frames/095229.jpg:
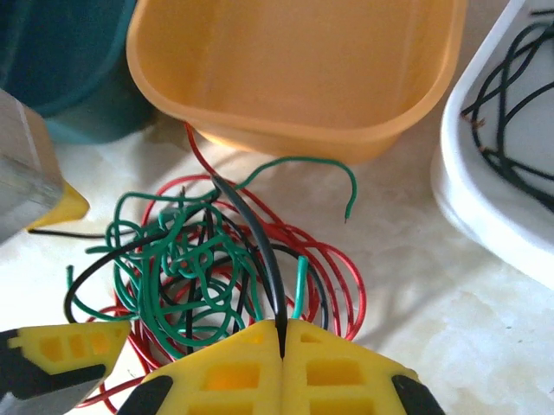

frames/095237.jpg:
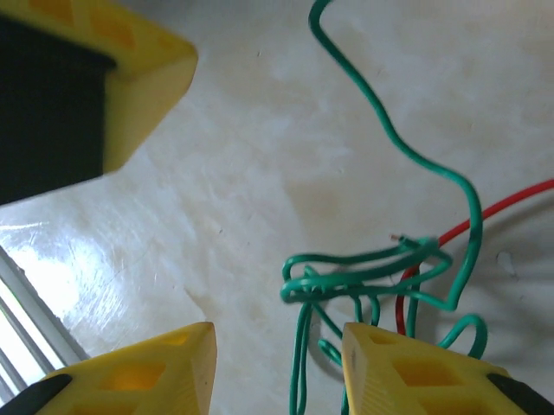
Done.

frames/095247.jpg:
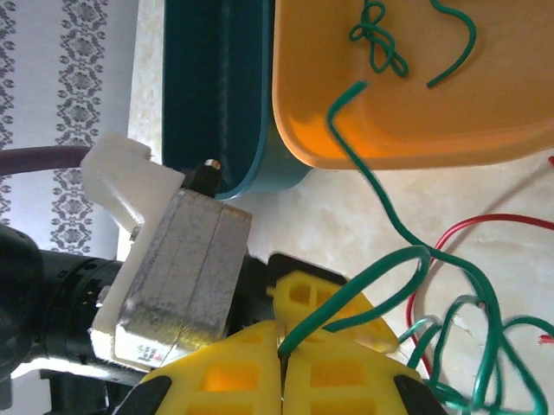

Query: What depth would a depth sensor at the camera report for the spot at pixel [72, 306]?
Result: Approx. 14.5 centimeters.
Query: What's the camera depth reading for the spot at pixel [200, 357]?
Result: Approx. 7.0 centimeters.
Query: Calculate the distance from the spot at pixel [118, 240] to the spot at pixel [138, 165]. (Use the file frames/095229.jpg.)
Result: Approx. 6.2 centimeters.
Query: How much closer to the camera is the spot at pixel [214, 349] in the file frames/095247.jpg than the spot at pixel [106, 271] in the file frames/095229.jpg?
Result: 14.4 centimeters.
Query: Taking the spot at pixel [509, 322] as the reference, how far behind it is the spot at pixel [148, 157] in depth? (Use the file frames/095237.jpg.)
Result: Approx. 5.7 centimeters.
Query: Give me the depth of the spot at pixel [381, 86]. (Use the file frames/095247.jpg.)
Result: Approx. 21.7 centimeters.
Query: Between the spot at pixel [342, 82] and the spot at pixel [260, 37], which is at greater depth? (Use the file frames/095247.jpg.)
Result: The spot at pixel [260, 37].
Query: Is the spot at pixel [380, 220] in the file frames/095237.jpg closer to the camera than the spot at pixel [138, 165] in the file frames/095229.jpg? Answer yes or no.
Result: Yes.
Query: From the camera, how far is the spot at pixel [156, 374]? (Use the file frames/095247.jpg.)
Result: Approx. 6.4 centimeters.
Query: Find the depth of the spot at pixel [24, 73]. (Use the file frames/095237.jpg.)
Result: Approx. 5.6 centimeters.
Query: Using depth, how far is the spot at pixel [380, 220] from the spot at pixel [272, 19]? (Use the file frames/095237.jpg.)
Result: Approx. 10.5 centimeters.
